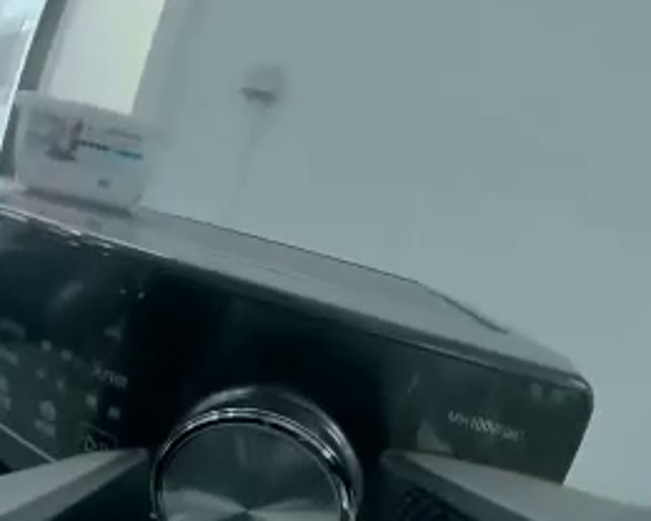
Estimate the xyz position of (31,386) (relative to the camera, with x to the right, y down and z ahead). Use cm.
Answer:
(-11.8, 5.2, 12.0)

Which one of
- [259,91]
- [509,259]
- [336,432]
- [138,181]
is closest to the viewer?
[336,432]

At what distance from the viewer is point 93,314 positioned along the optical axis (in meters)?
0.121

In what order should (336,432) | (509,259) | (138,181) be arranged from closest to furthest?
(336,432), (138,181), (509,259)

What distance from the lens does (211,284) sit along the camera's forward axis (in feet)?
0.393

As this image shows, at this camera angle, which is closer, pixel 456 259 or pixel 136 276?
pixel 136 276

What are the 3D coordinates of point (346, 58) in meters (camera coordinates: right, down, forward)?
(0.063, -0.492, 0.875)

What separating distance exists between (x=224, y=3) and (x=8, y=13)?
1.682 meters

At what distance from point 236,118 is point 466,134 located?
55.8cm

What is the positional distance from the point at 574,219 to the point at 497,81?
35.4cm

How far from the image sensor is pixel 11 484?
2.32 inches

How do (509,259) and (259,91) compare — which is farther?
(259,91)

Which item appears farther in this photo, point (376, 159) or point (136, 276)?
point (376, 159)

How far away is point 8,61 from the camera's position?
4.674 feet

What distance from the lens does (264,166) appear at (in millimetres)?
909

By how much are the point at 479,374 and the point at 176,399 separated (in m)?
0.101

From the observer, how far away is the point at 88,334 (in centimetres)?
12.0

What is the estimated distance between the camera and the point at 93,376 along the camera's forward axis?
0.119 metres

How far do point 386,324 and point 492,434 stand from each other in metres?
0.051

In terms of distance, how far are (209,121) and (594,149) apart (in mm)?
940

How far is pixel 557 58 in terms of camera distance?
2.613 ft

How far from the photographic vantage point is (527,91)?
810mm

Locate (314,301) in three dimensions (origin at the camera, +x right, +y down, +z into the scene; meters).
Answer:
(-0.003, 0.013, 0.121)
